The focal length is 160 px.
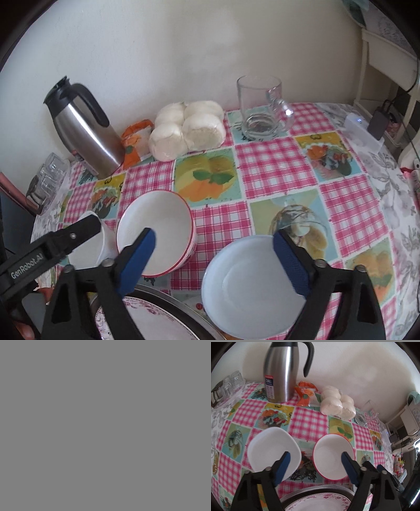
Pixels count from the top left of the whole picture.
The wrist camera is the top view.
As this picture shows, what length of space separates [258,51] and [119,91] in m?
0.38

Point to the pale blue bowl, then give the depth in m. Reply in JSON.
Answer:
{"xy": [252, 288], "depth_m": 0.151}

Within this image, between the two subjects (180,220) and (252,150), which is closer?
(180,220)

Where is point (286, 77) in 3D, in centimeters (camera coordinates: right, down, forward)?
(19.9, -28.8, 33.1)

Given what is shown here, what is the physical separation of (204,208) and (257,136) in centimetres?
17.5

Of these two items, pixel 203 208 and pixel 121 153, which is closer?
pixel 203 208

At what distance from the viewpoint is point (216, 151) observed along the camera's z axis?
1.012ft

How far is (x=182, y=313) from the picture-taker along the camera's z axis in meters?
0.12

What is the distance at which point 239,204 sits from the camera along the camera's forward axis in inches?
9.37

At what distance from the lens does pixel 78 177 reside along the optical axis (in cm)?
39.6

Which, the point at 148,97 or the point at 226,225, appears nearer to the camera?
the point at 226,225

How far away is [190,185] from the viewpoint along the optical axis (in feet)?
0.90

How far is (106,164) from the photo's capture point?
334 mm

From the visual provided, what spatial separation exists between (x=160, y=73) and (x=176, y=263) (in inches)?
15.99

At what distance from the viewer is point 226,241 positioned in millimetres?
213

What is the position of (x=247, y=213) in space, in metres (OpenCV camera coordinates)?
(0.050, 0.042, 0.228)

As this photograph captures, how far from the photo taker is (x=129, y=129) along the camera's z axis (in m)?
0.36

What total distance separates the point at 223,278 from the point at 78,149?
1.253 ft
